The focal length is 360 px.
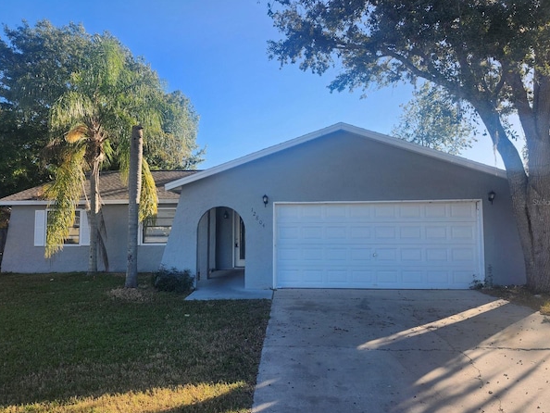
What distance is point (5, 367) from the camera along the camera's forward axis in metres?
4.63

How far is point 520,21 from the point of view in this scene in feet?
21.8

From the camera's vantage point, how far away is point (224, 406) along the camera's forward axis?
11.9 feet

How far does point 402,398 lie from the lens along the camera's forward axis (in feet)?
12.7

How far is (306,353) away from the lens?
5099 mm

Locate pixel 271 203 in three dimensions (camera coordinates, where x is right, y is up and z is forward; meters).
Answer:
(-0.09, 0.09, 9.72)

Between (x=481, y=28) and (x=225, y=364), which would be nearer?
(x=225, y=364)

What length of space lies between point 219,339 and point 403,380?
2.72 m

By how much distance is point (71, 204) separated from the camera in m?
11.0

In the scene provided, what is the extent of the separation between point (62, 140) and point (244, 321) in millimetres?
9132

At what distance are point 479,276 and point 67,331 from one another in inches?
370

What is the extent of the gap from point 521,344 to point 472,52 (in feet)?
18.1

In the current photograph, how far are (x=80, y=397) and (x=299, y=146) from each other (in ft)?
24.6

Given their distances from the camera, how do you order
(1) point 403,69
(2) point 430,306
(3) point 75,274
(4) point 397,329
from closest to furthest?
(4) point 397,329 → (2) point 430,306 → (1) point 403,69 → (3) point 75,274

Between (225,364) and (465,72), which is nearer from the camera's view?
(225,364)

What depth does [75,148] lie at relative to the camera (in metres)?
11.0

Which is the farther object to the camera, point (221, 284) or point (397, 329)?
point (221, 284)

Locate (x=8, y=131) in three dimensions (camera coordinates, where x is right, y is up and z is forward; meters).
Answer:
(-15.13, 4.29, 20.18)

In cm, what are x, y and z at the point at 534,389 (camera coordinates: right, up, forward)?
(290, -204, 407)

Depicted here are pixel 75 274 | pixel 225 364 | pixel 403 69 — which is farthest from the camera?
pixel 75 274

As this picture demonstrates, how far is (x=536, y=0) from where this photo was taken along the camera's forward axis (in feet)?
21.3

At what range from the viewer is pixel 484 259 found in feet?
30.5

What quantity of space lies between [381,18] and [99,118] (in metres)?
8.65
